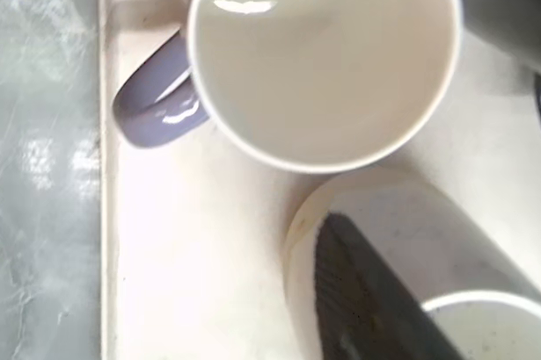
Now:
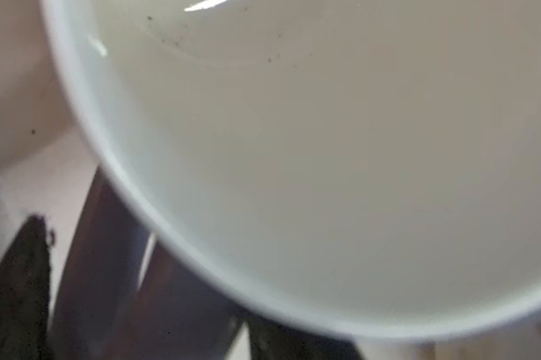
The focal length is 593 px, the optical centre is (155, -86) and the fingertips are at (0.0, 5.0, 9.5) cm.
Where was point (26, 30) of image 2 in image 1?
out of view
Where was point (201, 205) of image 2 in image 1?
[214, 86]
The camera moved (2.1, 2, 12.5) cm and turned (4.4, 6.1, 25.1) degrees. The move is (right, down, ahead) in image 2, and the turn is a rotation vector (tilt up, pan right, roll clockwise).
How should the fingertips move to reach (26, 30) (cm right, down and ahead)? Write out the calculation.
Same point in image 1: out of view, so can't triangulate
Depth ≈ 14.3 cm
Right of the camera ≈ -3.1 cm
Down from the camera ≈ 2.6 cm
Offset = (right, down, depth) − fingertips = (-3.1, 2.6, 14.3) − (0.0, 5.0, 9.5) = (-3.1, -2.4, 4.8) cm
Would the fingertips close on that exact spot? no
